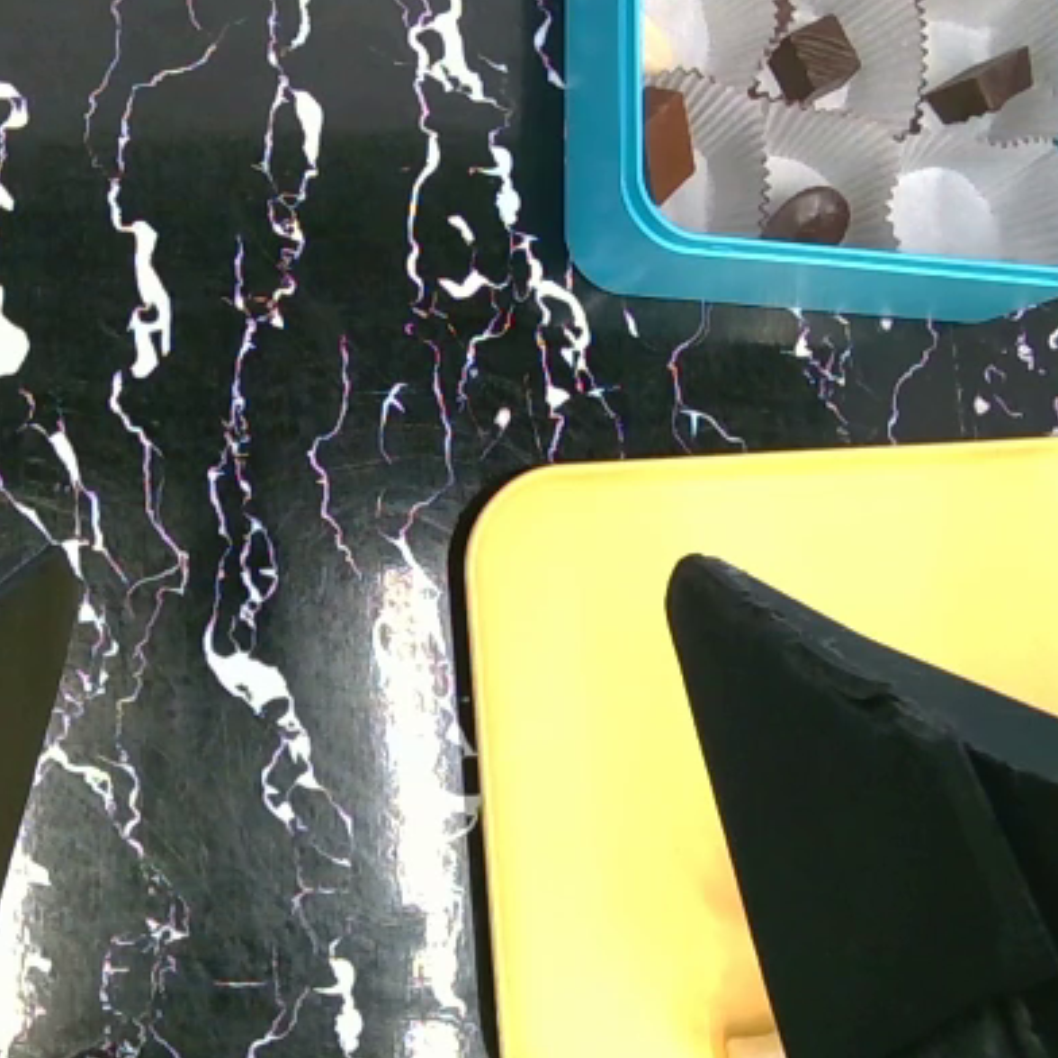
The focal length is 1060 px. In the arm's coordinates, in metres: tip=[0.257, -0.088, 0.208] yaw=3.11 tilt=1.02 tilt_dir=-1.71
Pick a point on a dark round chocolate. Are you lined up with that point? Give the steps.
Dark round chocolate: pixel (816, 219)
Where the gripper would land if lowered straight down: (270, 593)
Gap right in the picture: about 0.191 m
Gap up in the picture: about 0.134 m
Picture right, in the arm's axes = (cos(yaw), sin(yaw)) = (cos(3.11), sin(3.11)) = (-1.000, 0.032)
Picture up, in the arm's axes = (-sin(yaw), cos(yaw)) = (-0.032, -1.000)
Move = gap right * picture right + gap up * picture up = 0.191 * (-1.000, 0.032) + 0.134 * (-0.032, -1.000) = (-0.195, -0.128) m
Goal = tip + move = (0.257, -0.088) + (-0.195, -0.128) = (0.062, -0.216) m
Distance to move = sqrt((-0.195)^2 + (-0.128)^2) = 0.233 m
Lined up (within 0.02 m)? 0.233 >= 0.02, so no
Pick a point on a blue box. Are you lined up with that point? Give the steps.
Blue box: pixel (630, 249)
Where the gripper would land if lowered straight down: (270, 593)
Gap right in the picture: about 0.110 m
Gap up in the picture: about 0.111 m
Picture right, in the arm's axes = (cos(yaw), sin(yaw)) = (cos(3.11), sin(3.11)) = (-1.000, 0.032)
Picture up, in the arm's axes = (-sin(yaw), cos(yaw)) = (-0.032, -1.000)
Move = gap right * picture right + gap up * picture up = 0.110 * (-1.000, 0.032) + 0.111 * (-0.032, -1.000) = (-0.114, -0.107) m
Goal = tip + move = (0.257, -0.088) + (-0.114, -0.107) = (0.143, -0.195) m
Distance to move = sqrt((-0.114)^2 + (-0.107)^2) = 0.156 m
Lined up (within 0.02 m)? 0.156 >= 0.02, so no
